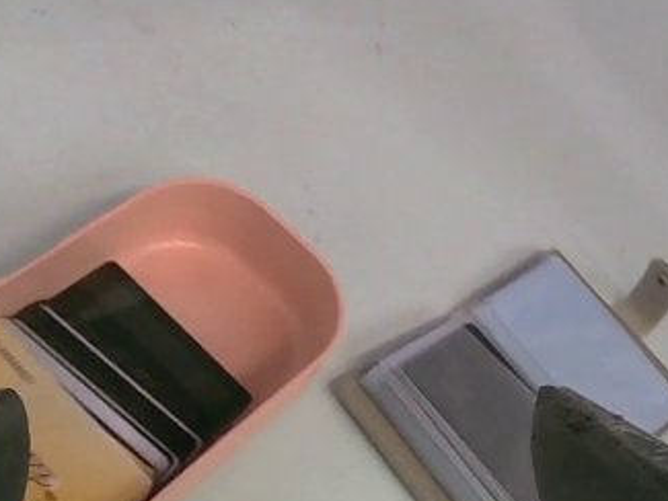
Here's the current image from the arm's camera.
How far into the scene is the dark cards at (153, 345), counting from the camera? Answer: around 35.3 cm
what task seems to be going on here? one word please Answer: sorting
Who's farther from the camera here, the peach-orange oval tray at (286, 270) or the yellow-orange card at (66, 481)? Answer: the peach-orange oval tray
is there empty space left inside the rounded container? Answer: yes, part of its bottom is still bare.
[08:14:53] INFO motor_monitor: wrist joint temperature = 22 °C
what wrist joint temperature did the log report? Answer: the log reported 22 °C.
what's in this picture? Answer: a peach-colored tray with a few cards in it sits on a pale surface next to an open holder with clear sleeves, with dark gripper fingers at the edges.
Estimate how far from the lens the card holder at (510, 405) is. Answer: around 38.5 cm
